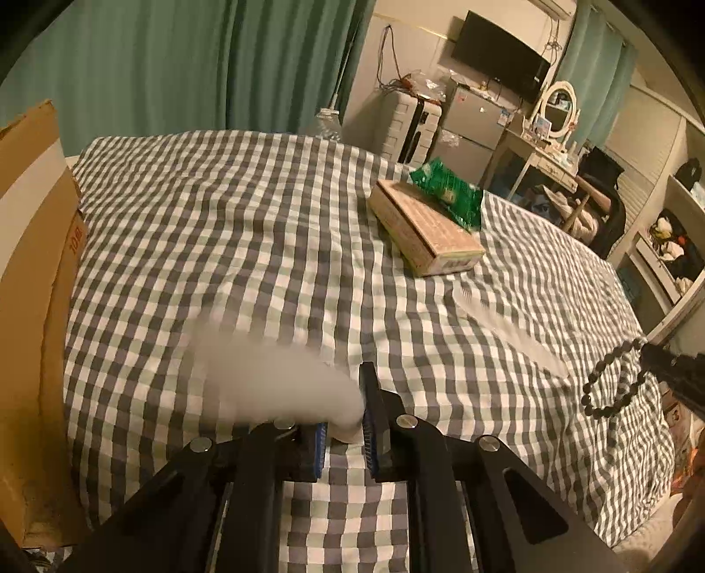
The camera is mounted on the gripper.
Input: Camera distance of the tan box @ (423, 229)? I need it in centimeters. No need to be exact.
Output: 22
Input: What's the distance from my viewpoint to the checked bedspread @ (247, 229)? I need it in centimeters. No need to be exact.
Output: 21
Input: Checking: how far is the flat translucent strip @ (507, 322) from my camera right now? I need it in centimeters. No need to be exact.
Output: 22
Input: Camera-to-green packet @ (447, 196) range? I need it in centimeters. No need to be exact.
Output: 24
